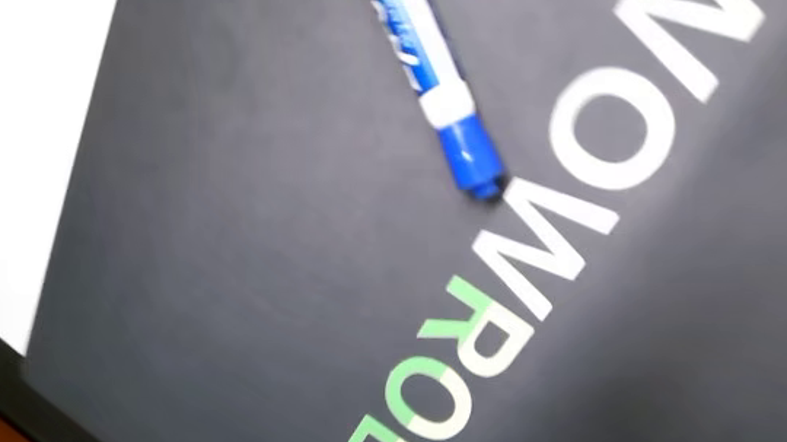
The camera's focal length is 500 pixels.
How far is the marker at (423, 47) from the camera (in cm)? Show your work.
True size ~ 1.6 cm
Edges: (400, 59), (443, 39)
Apparent size = sqrt((443 - 400)**2 + (59 - 39)**2) = 47 px
Depth = focal length * true size / apparent size = 500 * 1.6 / 47 = 17.0 cm
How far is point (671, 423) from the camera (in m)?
0.198
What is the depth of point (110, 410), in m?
0.273
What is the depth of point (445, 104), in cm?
17.0
